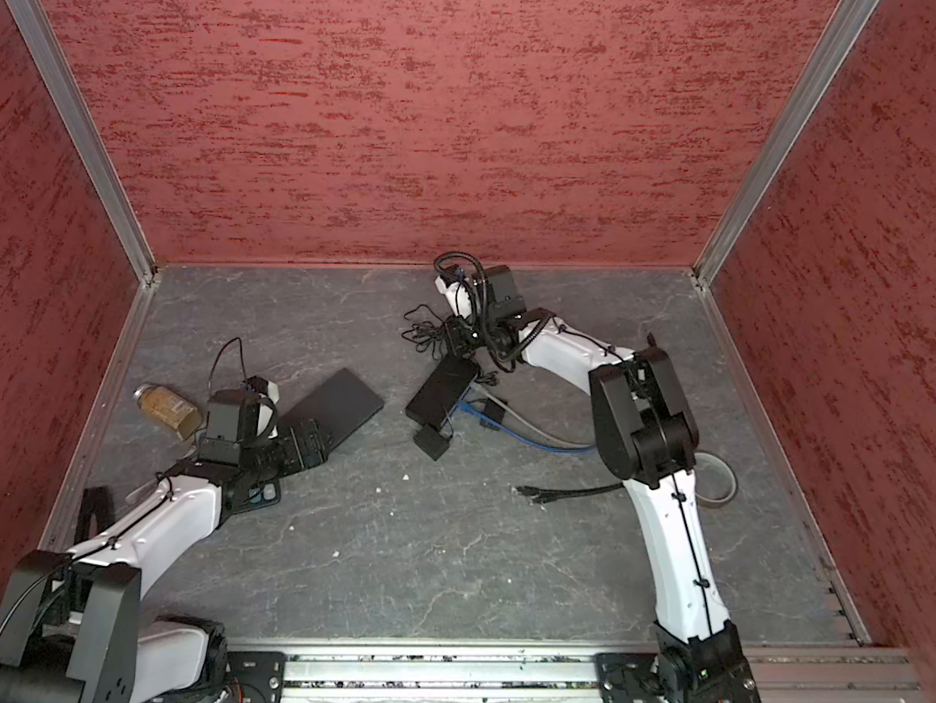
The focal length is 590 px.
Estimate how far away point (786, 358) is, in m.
1.025
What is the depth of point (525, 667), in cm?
77.4
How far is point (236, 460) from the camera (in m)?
0.706
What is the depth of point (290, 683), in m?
0.763
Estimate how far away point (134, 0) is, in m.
0.859
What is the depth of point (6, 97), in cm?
83.9
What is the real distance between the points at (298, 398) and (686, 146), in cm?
82.4
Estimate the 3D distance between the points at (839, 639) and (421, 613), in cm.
58.2
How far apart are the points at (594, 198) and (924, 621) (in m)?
0.793
